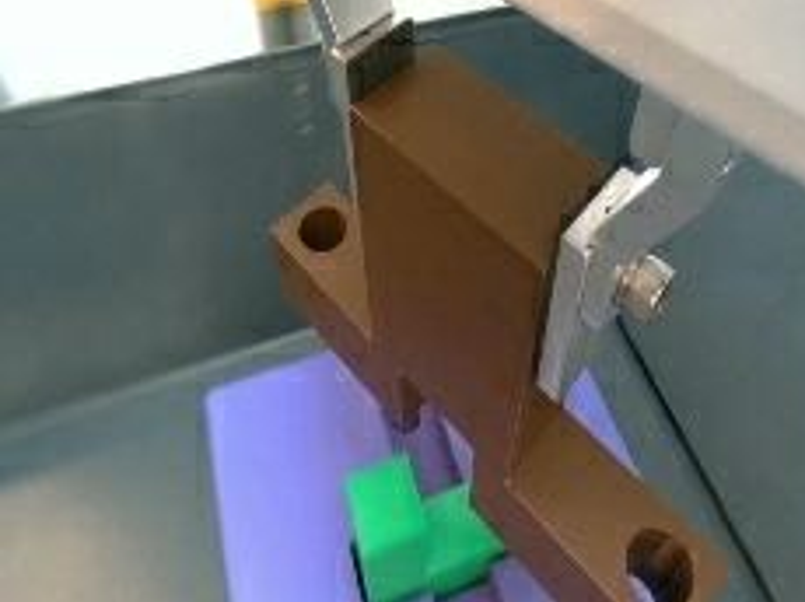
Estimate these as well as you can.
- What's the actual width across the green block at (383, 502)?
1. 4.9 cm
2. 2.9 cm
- 2
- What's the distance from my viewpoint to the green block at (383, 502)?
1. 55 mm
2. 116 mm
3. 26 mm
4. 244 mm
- 4
